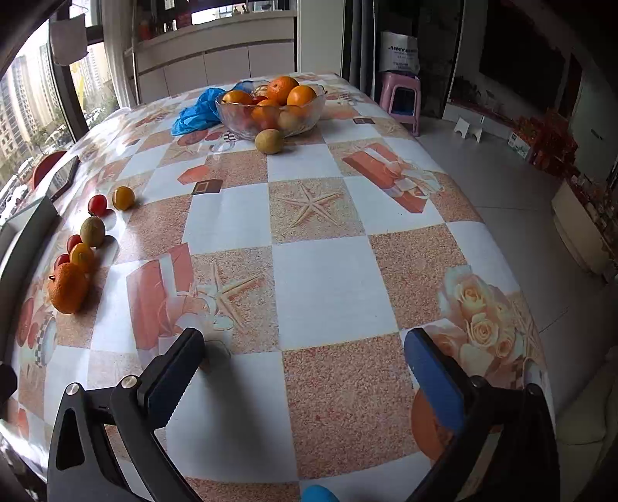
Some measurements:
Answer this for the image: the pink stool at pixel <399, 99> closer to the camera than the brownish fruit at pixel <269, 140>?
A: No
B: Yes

A

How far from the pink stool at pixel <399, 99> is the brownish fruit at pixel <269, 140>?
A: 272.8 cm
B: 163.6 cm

B

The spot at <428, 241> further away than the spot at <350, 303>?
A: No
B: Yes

B

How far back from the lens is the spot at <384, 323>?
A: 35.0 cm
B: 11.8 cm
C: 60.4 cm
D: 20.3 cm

B

